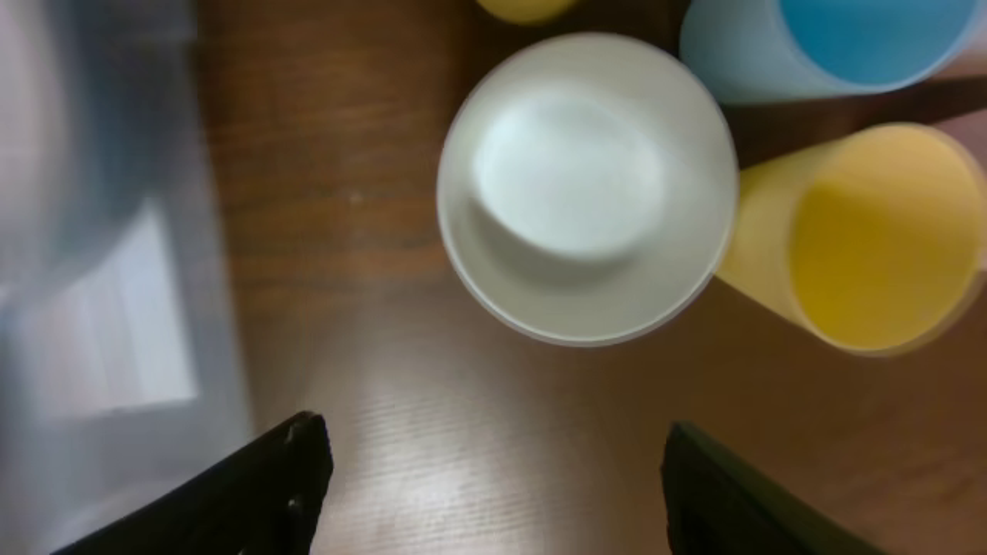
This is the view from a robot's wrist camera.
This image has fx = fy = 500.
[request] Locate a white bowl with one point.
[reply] (586, 184)
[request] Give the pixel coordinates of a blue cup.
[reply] (839, 45)
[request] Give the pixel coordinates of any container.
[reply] (93, 309)
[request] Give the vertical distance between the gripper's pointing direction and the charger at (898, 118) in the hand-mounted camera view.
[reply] I don't see a charger.
